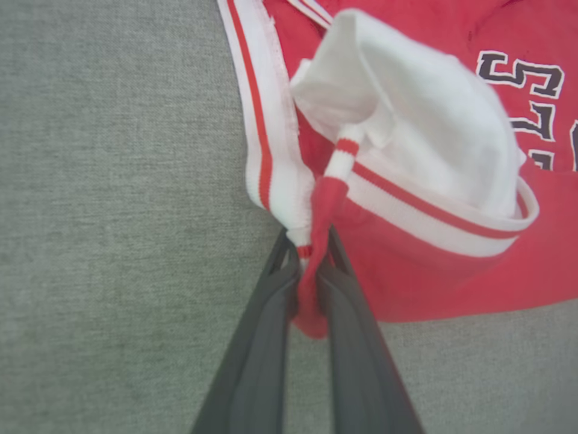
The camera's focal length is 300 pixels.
- measured depth of the garment at (538, 253): 15.2cm
- straight-line distance pixel (6, 179) to the garment at (538, 253): 25.3cm
- closest between pixel (484, 54) and pixel (6, 179): Pixel (6, 179)
- depth at pixel (287, 39): 13.8cm
- pixel (64, 17) depth: 12.9cm
- distance camera to pixel (64, 392): 11.4cm
- dist pixel (64, 392) to pixel (183, 403): 4.2cm
